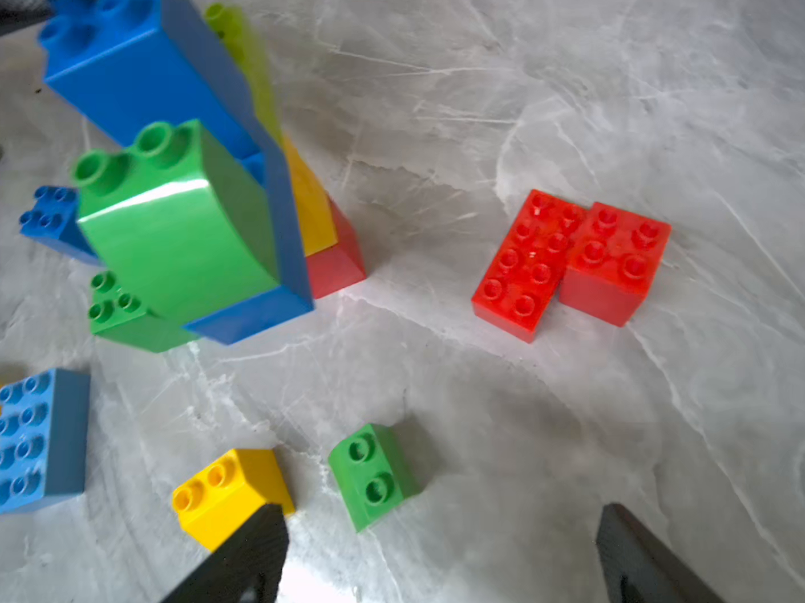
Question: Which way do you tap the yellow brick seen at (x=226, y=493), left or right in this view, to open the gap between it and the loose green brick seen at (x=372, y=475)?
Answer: left

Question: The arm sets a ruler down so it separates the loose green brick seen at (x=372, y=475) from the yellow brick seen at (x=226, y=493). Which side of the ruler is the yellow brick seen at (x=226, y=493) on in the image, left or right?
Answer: left

